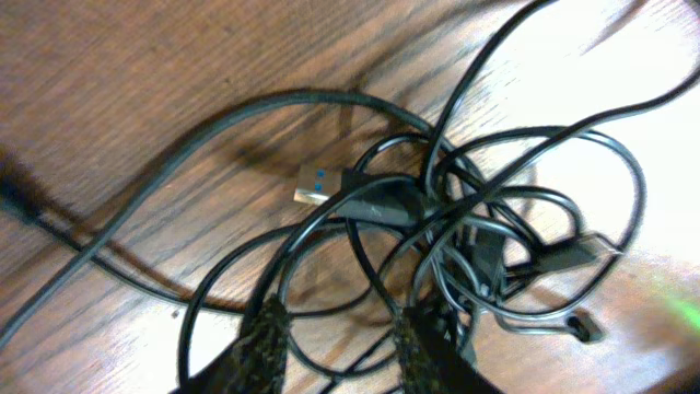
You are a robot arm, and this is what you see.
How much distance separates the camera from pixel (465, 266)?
128 millimeters
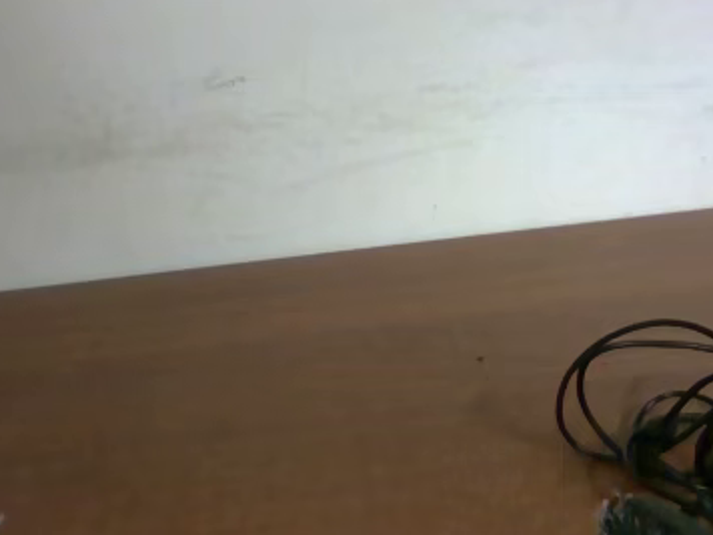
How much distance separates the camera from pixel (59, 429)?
410 millimeters
